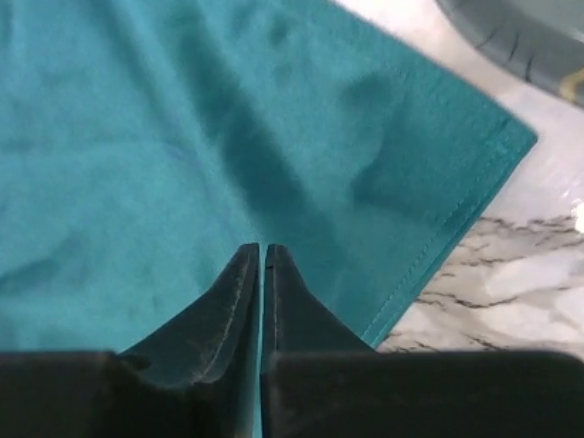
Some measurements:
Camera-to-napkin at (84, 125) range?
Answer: 0.209 m.
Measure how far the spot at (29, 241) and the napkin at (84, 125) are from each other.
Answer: 0.069 m.
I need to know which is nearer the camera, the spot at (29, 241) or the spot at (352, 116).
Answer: The spot at (352, 116).
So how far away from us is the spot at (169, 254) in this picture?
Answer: 0.219 m.
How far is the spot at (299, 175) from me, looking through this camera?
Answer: 0.179 m.
